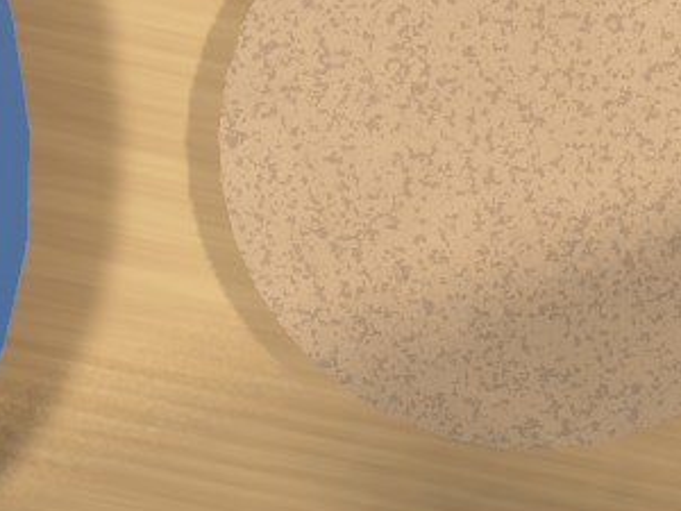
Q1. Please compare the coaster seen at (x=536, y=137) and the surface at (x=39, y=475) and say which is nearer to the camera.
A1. That's the coaster seen at (x=536, y=137).

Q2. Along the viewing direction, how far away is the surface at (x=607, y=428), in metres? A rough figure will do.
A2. It's about 0.19 metres away.

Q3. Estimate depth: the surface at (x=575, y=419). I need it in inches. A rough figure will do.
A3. Roughly 7 inches.

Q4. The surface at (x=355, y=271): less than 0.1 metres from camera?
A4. no

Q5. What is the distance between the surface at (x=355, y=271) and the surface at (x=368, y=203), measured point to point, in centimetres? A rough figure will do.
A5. roughly 1 centimetre

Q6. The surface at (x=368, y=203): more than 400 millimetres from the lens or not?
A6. no

